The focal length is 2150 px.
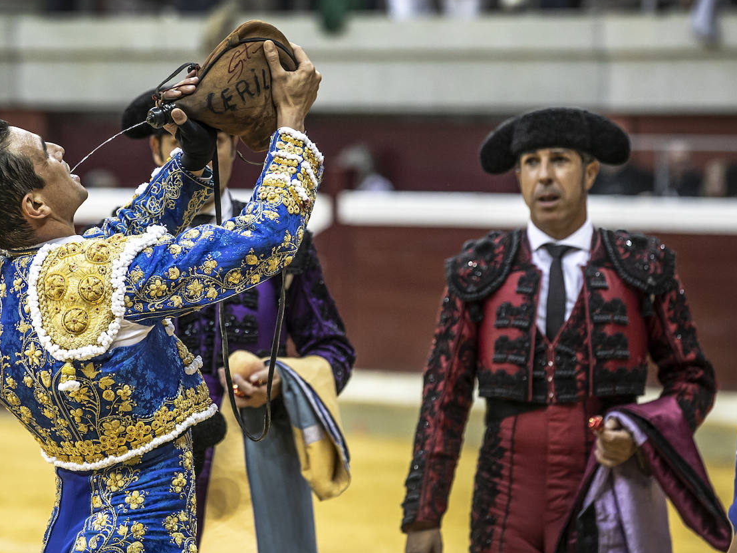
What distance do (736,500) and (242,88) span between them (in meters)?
1.15

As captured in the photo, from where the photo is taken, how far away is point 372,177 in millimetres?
22577

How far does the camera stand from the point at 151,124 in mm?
3783

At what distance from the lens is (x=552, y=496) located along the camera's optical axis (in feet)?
17.6

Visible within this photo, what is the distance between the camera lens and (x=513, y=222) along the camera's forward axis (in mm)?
15748

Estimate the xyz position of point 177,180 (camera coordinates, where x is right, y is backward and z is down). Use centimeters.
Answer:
(-39, -442, -20)

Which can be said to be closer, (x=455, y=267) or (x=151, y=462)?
(x=151, y=462)

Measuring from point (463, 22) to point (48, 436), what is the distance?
18523 mm

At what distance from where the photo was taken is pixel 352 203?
1667 centimetres

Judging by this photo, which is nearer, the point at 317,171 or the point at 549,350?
the point at 317,171

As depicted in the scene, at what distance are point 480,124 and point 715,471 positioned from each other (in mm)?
11459

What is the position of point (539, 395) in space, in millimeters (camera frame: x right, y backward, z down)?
(434, -5468, 303)

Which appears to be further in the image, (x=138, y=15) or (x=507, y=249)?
(x=138, y=15)

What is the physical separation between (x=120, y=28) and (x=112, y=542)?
20818 millimetres

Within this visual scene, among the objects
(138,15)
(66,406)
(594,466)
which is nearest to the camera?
(66,406)

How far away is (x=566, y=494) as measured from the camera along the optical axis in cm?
535

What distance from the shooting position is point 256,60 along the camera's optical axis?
3.91 meters

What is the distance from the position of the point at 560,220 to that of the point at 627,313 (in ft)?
1.09

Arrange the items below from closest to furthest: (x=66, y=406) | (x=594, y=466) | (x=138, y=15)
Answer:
(x=66, y=406)
(x=594, y=466)
(x=138, y=15)

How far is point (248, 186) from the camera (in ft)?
76.8

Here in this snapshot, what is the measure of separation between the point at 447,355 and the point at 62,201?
1.96 m

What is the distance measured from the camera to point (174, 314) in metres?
3.73

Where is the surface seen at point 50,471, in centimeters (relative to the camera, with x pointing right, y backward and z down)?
(-196, -1321, 120)
